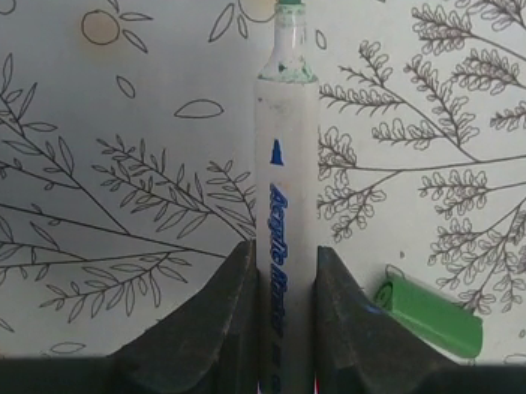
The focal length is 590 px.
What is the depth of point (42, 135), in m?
0.143
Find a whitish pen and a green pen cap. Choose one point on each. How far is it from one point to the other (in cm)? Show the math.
Whitish pen: pixel (282, 183), depth ≈ 11.0 cm
Green pen cap: pixel (427, 318), depth ≈ 15.9 cm
Gap across the image ≈ 5.3 cm
Depth gap = 15.9 − 11.0 = 4.9 cm
Total distance = √(gap across the image² + depth gap²) = √(5.3² + 4.9²) = 7.2 cm
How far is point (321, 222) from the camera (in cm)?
15.6
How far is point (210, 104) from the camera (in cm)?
14.4
